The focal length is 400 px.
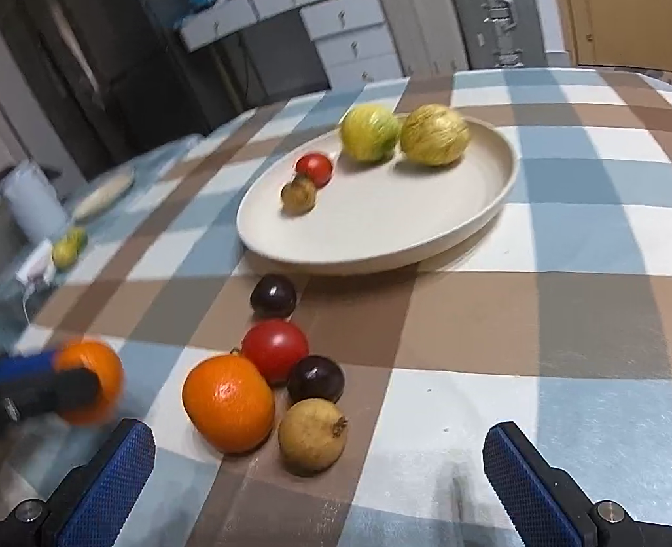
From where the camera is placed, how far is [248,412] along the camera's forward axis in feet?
0.522

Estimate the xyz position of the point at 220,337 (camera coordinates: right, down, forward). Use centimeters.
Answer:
(-7.3, 4.0, 24.6)

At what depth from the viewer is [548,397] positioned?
0.495ft

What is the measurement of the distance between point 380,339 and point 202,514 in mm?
125

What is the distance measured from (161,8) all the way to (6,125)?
2.034m

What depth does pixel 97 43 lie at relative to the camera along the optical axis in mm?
2045

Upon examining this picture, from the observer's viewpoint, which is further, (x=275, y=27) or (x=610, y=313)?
(x=275, y=27)

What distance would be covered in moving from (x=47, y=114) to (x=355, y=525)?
3.838m

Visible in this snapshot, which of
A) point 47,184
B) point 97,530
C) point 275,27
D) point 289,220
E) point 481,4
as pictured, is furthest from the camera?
point 275,27

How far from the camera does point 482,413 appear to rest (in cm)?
15.7

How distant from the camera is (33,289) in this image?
678 millimetres

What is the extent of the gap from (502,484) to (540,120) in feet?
1.196

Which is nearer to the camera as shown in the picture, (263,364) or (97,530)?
(97,530)

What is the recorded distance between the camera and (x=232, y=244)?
0.330 meters

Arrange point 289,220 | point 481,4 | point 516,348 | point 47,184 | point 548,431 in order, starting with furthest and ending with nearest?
point 481,4
point 47,184
point 289,220
point 516,348
point 548,431

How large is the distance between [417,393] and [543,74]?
490 millimetres

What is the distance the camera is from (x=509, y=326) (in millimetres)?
186

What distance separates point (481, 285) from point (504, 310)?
0.89 inches

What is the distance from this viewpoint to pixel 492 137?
28.7cm

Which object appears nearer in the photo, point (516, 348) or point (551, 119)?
point (516, 348)

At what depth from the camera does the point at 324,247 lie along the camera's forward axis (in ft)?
0.906

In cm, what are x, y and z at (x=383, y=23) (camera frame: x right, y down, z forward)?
(24.2, -124.3, 171.0)

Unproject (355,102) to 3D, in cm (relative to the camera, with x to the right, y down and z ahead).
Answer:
(2.9, -23.9, 52.6)
